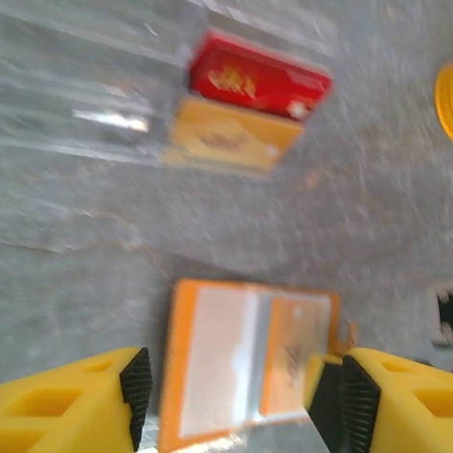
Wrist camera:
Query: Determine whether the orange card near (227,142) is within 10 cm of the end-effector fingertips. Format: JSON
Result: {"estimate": false}
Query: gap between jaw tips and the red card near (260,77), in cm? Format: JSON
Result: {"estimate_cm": 17.4}
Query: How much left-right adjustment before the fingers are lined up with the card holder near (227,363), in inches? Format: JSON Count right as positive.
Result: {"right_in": -0.5}
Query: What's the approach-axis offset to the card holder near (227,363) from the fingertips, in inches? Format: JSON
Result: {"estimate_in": 4.8}
